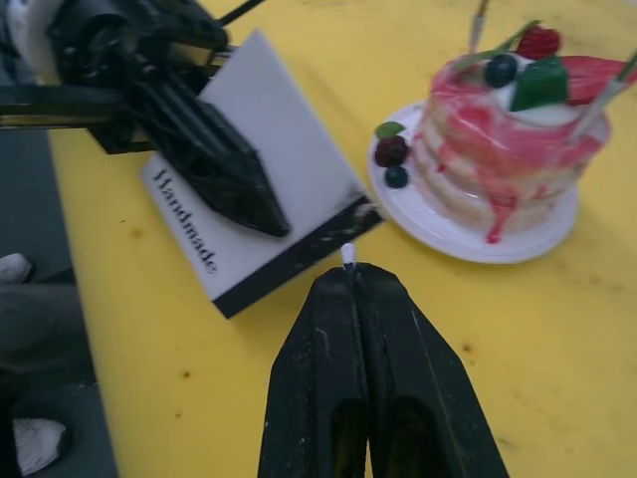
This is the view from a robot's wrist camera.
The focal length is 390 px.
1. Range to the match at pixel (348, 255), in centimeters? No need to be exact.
Approximately 11 cm.
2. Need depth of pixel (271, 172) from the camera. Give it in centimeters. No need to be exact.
Close to 14 cm.
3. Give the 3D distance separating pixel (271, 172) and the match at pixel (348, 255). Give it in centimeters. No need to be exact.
approx 5 cm
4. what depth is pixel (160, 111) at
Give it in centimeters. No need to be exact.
Around 14 cm.
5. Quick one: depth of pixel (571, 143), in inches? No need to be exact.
Roughly 7 in.
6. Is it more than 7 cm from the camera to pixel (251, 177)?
yes
